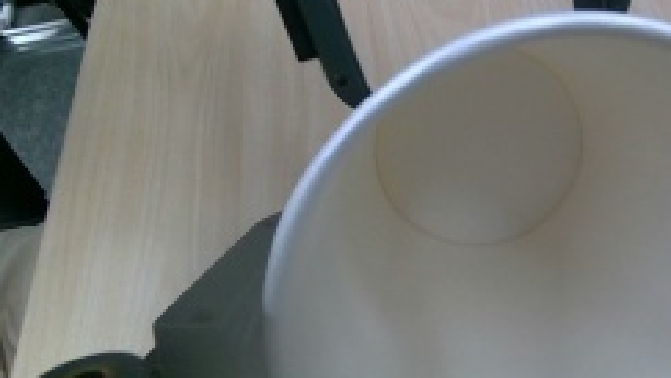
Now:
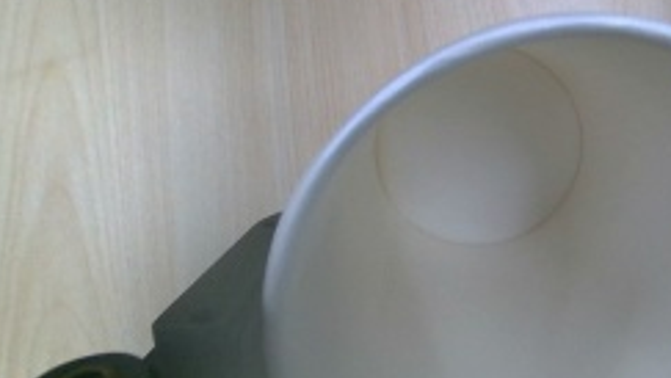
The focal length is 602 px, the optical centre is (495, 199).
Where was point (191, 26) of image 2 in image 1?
hidden
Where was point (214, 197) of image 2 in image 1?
out of view
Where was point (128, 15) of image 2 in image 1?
hidden
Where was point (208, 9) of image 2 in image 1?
hidden
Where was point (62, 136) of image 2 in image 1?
out of view
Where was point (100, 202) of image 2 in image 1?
out of view
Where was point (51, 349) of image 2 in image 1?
out of view
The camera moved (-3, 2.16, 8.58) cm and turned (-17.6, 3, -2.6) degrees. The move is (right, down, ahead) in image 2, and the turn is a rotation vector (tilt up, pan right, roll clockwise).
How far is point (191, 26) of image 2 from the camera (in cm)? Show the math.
In image 1: hidden, so can't triangulate
Depth ~ 20.4 cm
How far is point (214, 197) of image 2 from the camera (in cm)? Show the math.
In image 1: out of view, so can't triangulate
Depth ~ 19.1 cm
